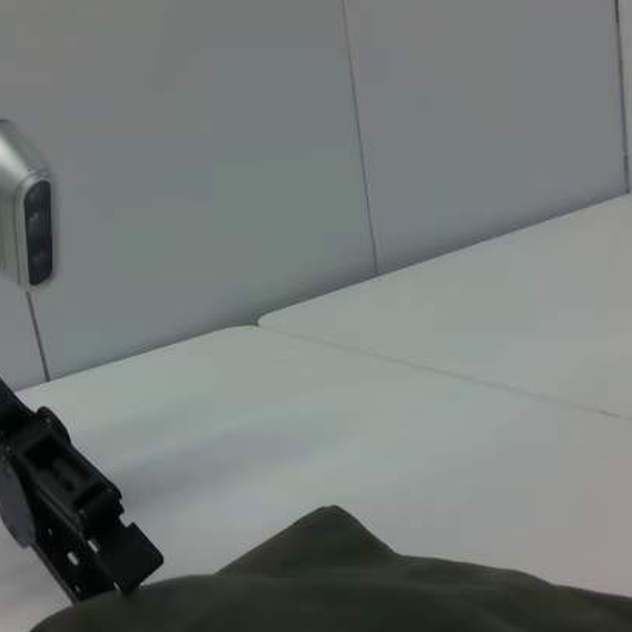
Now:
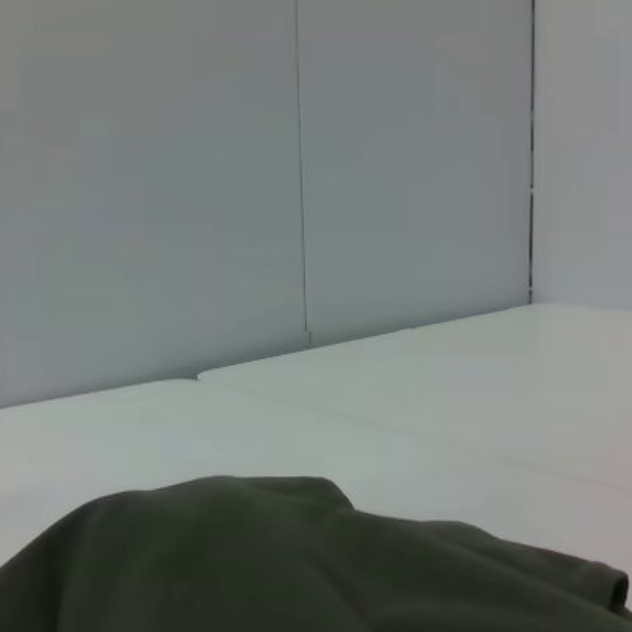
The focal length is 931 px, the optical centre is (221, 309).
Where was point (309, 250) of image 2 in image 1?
[367, 169]
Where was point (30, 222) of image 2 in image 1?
[58, 183]
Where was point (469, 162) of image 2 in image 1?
[544, 46]
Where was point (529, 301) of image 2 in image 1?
[626, 190]
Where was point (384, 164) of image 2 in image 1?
[445, 62]
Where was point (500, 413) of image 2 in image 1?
[580, 348]
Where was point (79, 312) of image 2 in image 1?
[122, 269]
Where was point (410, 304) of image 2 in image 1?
[488, 212]
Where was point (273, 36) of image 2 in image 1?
out of view
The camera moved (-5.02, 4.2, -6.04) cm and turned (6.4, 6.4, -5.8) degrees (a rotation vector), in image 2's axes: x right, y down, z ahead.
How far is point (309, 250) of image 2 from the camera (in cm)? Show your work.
Match in image 1: (367, 169)
Lens distortion: small
Without the rotation = (367, 169) rotated by (-6.4, -6.4, 5.8) degrees = (269, 285)
Shift in x = 269 - 309 = -40 px
Pixels from centre = 269 - 221 = 48 px
Depth = (focal length × move right - pixels from centre × move ahead) / shift = (931 × (-5.02) - 48 × (-6.04)) / (-40) = (-4673.62 - (-289.92)) / (-40) = -4383.7 / (-40) = 109.6 cm
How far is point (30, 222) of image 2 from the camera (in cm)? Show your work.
Match in image 1: (58, 183)
Lens distortion: small
Without the rotation = (58, 183) rotated by (-6.4, -6.4, 5.8) degrees = (-41, 264)
Shift in x = -41 - 30 = -71 px
Pixels from centre = -41 - 221 = -262 px
Depth = (focal length × move right - pixels from centre × move ahead) / shift = (931 × (-5.02) - (-262) × (-6.04)) / (-71) = (-4673.62 - 1582.48) / (-71) = -6256.1 / (-71) = 88.1 cm
